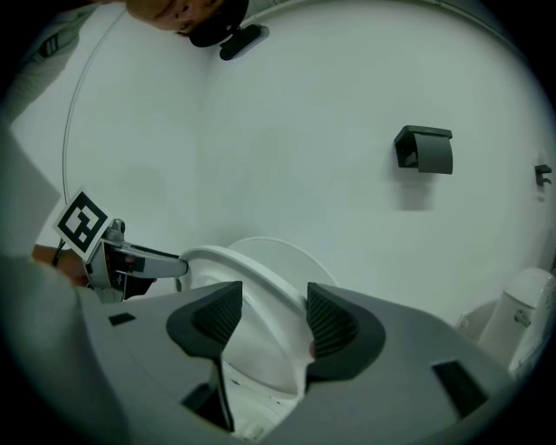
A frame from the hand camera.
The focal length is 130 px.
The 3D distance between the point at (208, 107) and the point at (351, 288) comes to 1.31 m.
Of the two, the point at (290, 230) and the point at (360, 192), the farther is the point at (290, 230).
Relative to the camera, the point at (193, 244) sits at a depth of 0.76 m.
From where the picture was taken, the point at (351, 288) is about 0.42 m away.
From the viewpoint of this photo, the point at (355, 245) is 0.41 m away.
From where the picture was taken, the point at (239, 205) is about 0.62 m away.
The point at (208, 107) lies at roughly 0.68 m from the camera.
